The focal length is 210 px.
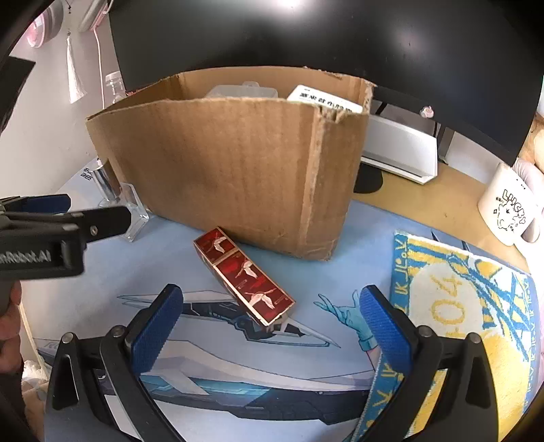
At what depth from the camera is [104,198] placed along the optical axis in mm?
129

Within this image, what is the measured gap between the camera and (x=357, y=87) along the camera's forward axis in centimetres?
16.3

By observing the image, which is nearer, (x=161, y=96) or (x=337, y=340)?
(x=337, y=340)

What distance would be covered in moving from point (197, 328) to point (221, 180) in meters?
0.090

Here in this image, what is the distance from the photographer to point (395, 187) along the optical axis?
214mm

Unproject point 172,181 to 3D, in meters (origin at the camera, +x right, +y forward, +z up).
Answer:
(-0.065, 0.125, 0.029)

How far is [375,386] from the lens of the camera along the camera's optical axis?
0.277 feet

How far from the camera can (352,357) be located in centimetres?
10.1

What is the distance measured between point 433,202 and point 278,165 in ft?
0.747

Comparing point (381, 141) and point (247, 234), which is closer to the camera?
point (247, 234)

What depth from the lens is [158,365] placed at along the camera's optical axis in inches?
3.72

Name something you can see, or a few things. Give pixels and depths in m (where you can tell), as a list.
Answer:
- white mug (510,207)
- cardboard box (231,169): 0.099 m
- glass bottle (137,215)

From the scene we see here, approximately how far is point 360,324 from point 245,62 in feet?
0.894

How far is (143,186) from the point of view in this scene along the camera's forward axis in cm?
14.4

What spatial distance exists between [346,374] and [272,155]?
125 mm

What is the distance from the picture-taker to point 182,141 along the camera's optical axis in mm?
95

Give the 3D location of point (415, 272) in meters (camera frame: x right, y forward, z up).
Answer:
(0.116, 0.136, -0.037)

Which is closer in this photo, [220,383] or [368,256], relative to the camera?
[220,383]
